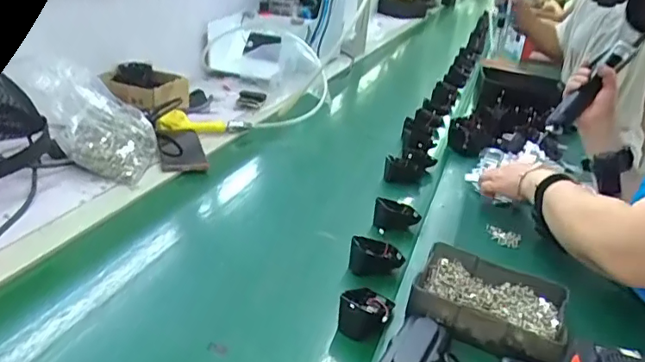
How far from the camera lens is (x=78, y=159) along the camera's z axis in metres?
0.84

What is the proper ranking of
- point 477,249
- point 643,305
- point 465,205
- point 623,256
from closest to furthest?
1. point 623,256
2. point 643,305
3. point 477,249
4. point 465,205

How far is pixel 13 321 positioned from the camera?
67.8 cm

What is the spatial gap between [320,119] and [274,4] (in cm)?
54.3

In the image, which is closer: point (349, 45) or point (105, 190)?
point (105, 190)

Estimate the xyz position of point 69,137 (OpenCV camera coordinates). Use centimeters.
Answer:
(-40.3, -6.9, 84.2)

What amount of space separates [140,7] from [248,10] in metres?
0.36

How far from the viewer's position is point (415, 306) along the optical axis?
57.4 centimetres

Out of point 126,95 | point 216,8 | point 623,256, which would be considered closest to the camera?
point 623,256

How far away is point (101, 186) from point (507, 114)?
89.8 centimetres

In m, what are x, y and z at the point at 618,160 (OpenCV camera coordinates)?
(0.478, -0.033, 0.853)

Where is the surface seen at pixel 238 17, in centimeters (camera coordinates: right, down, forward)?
(-24.5, -47.6, 154.1)

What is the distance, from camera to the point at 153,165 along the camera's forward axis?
88.3 centimetres

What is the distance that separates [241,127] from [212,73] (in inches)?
18.49

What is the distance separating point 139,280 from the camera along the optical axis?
64.3cm

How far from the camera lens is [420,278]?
611mm

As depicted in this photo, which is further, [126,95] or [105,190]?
[126,95]

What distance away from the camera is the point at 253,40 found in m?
1.55

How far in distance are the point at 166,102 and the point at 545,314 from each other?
78.5cm

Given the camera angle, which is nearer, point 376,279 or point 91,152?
point 376,279

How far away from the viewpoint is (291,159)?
3.693 ft

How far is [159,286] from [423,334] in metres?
0.33

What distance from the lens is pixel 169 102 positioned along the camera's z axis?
105.1cm
